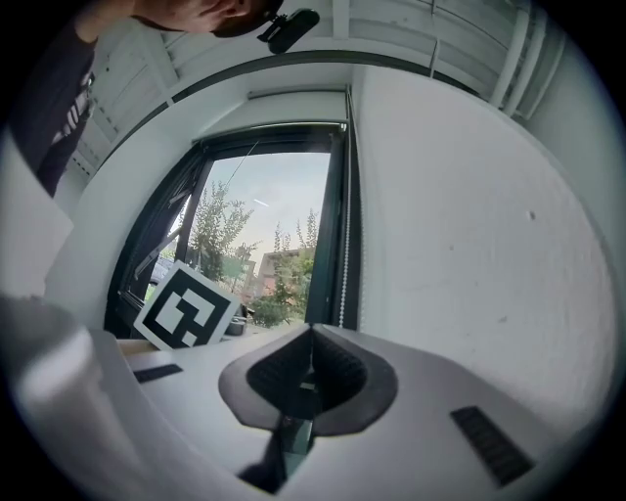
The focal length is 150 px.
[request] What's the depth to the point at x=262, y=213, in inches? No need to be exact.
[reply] 21
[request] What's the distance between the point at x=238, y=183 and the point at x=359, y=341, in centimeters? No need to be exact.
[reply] 73
